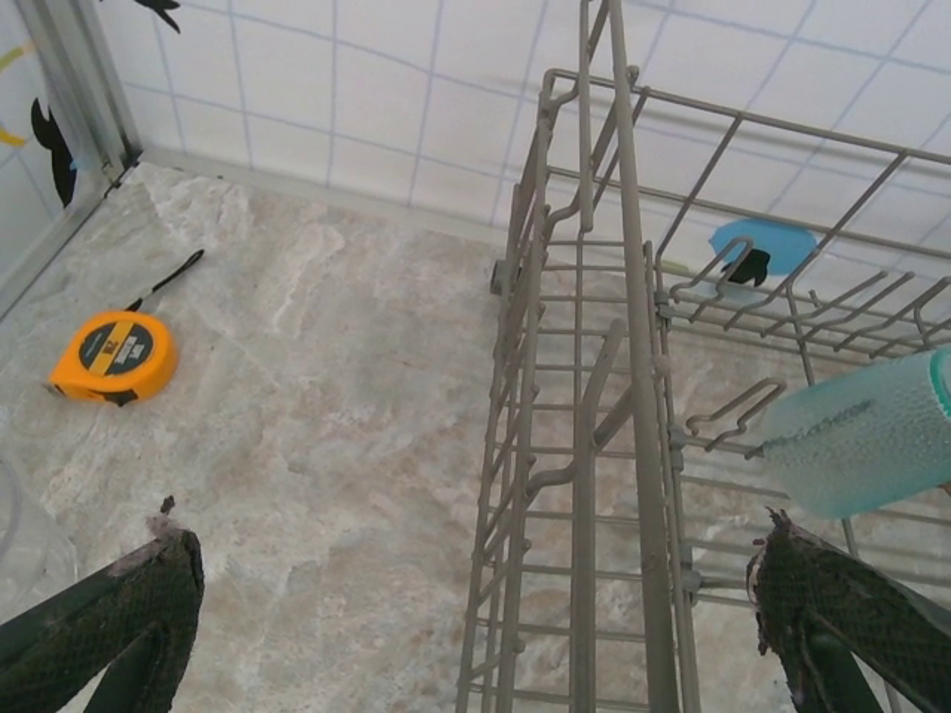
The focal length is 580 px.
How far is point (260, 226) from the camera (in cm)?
45.7
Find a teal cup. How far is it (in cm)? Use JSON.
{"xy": [870, 431], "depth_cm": 28.9}
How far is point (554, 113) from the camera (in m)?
0.31
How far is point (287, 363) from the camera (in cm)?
39.0
